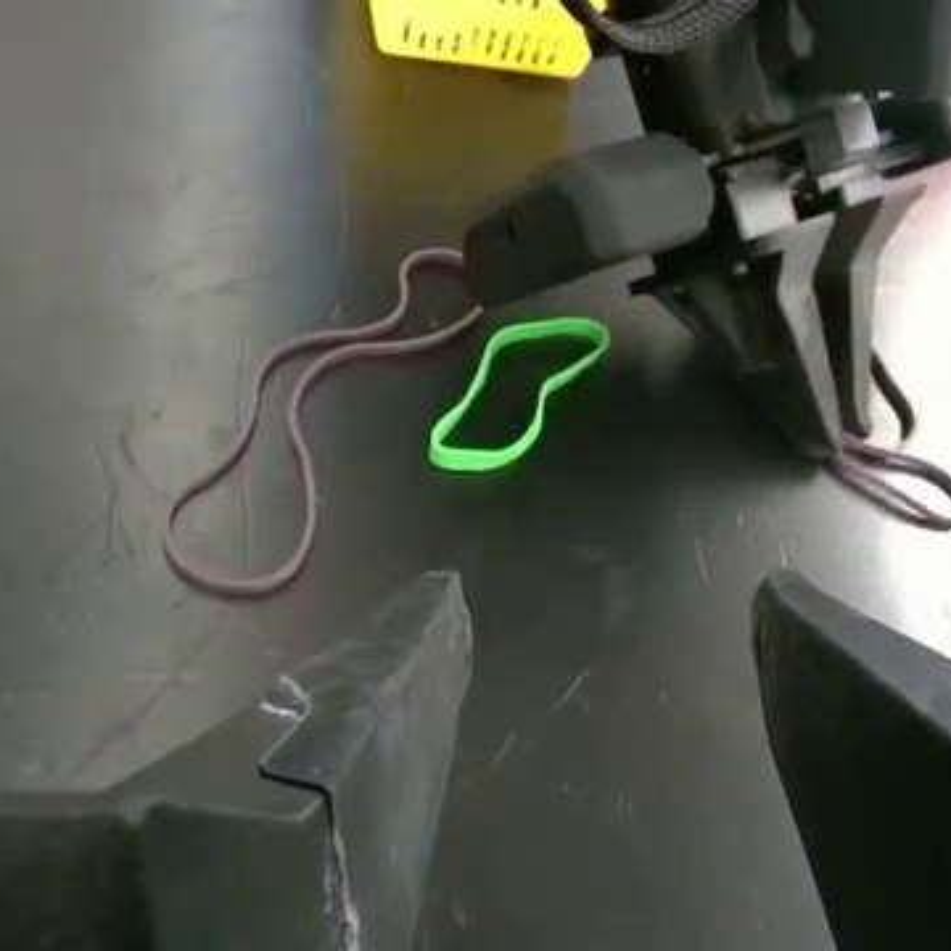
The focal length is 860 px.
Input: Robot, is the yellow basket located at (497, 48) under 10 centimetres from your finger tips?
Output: no
